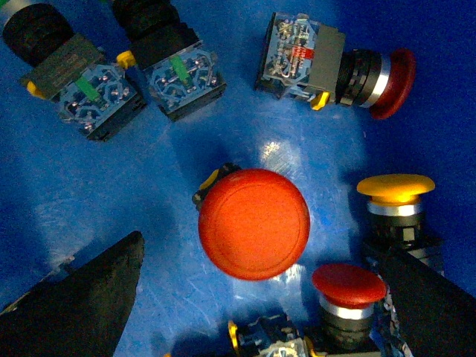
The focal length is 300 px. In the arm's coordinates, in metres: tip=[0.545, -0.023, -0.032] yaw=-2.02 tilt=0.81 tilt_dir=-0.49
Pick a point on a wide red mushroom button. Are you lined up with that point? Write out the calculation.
Wide red mushroom button: pixel (253, 223)
Going straight down, the gripper lands at: (263, 244)
Offset right in the image: about -0.004 m
Offset up in the image: about 0.006 m
Image right, in the arm's axes = (cos(yaw), sin(yaw)) = (cos(-2.02), sin(-2.02)) = (-0.434, -0.901)
Image up, in the arm's axes = (-sin(yaw), cos(yaw)) = (0.901, -0.434)
Move = offset right * image right + offset up * image up = -0.004 * (-0.434, -0.901) + 0.006 * (0.901, -0.434) = (0.007, 0.001) m
Target = tip + move = (0.545, -0.023) + (0.007, 0.001) = (0.552, -0.022) m
Length of the move = sqrt(0.007^2 + 0.001^2) = 0.007 m
Lined up (within 0.02 m)? 0.007 < 0.02, so yes
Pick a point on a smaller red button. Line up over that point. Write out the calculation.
Smaller red button: pixel (348, 286)
Going straight down, the gripper lands at: (263, 244)
Offset right in the image: about 0.052 m
Offset up in the image: about -0.016 m
Image right, in the arm's axes = (cos(yaw), sin(yaw)) = (cos(-2.02), sin(-2.02)) = (-0.434, -0.901)
Image up, in the arm's axes = (-sin(yaw), cos(yaw)) = (0.901, -0.434)
Move = offset right * image right + offset up * image up = 0.052 * (-0.434, -0.901) + (-0.016) * (0.901, -0.434) = (-0.037, -0.040) m
Target = tip + move = (0.545, -0.023) + (-0.037, -0.040) = (0.508, -0.063) m
Length of the move = sqrt((-0.037)^2 + (-0.040)^2) = 0.054 m
Lined up before moving (within 0.02 m)? 0.054 >= 0.02, so no
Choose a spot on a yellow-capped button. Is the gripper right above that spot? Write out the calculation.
Yellow-capped button: pixel (395, 190)
Going straight down, the gripper lands at: (263, 244)
Offset right in the image: about 0.074 m
Offset up in the image: about 0.032 m
Image right, in the arm's axes = (cos(yaw), sin(yaw)) = (cos(-2.02), sin(-2.02)) = (-0.434, -0.901)
Image up, in the arm's axes = (-sin(yaw), cos(yaw)) = (0.901, -0.434)
Move = offset right * image right + offset up * image up = 0.074 * (-0.434, -0.901) + 0.032 * (0.901, -0.434) = (-0.003, -0.081) m
Target = tip + move = (0.545, -0.023) + (-0.003, -0.081) = (0.542, -0.104) m
Length of the move = sqrt((-0.003)^2 + (-0.081)^2) = 0.081 m
Lined up (within 0.02 m)? 0.081 >= 0.02, so no
